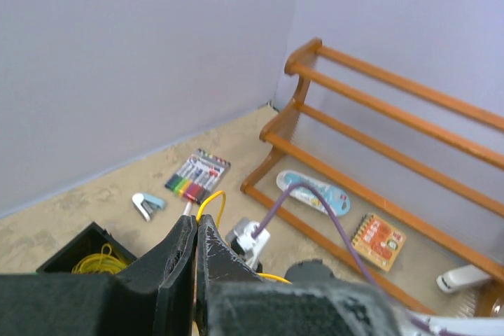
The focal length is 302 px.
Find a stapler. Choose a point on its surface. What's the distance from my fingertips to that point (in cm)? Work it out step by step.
Where the fingertips would meet: pixel (198, 221), depth ~ 14.8 cm
Stapler: pixel (147, 204), depth ~ 64.7 cm
Forward = object depth - fingertip depth = 64.7 - 14.8 = 49.9 cm
Right of the fingertips ~ -13.5 cm
Down from the fingertips ~ 4.8 cm
Straight-line distance = sqrt(forward**2 + right**2 + down**2) = sqrt(49.9**2 + (-13.5)**2 + 4.8**2) = 51.9 cm
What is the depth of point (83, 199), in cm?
67.5
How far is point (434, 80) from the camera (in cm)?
55.4
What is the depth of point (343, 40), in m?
0.665
